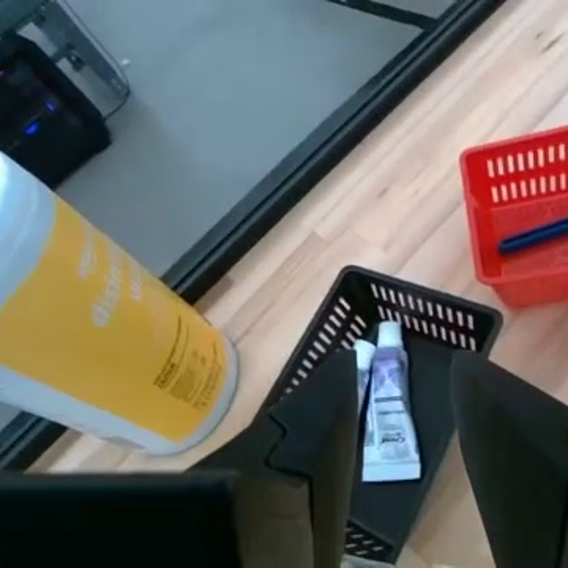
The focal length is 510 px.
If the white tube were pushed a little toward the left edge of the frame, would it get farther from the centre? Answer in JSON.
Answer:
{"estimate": "no"}
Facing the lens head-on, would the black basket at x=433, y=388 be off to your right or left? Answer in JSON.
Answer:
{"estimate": "left"}
